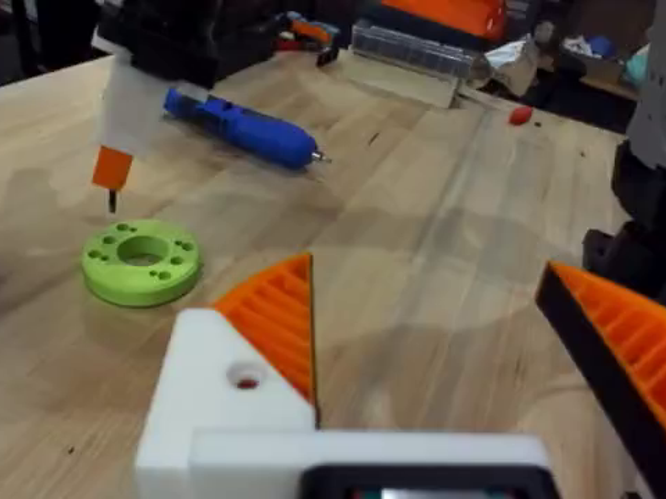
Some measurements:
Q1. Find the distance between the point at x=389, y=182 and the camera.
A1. 59.7 cm

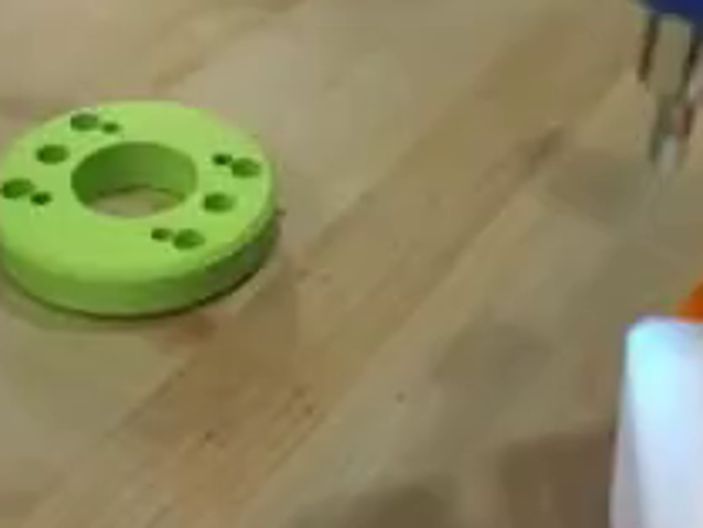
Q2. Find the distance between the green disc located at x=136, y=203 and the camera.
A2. 42.6 cm

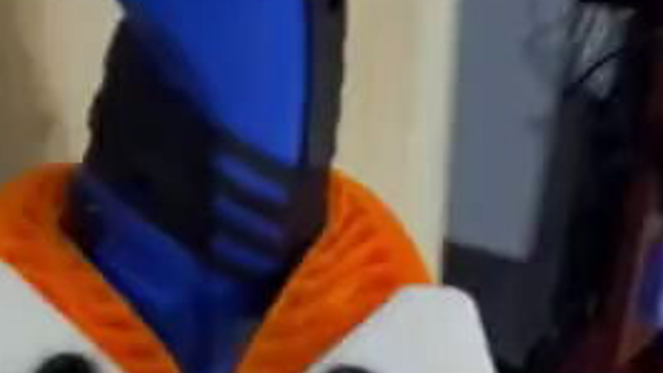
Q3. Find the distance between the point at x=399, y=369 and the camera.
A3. 14.9 cm

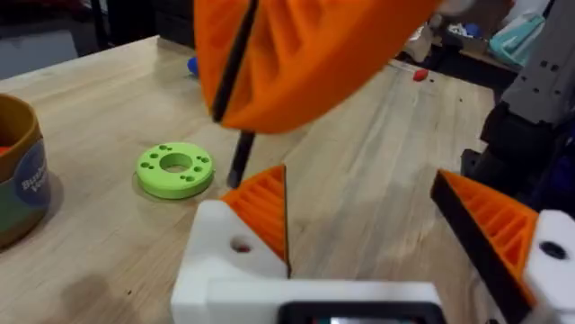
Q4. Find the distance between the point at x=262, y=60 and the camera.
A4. 7.4 cm

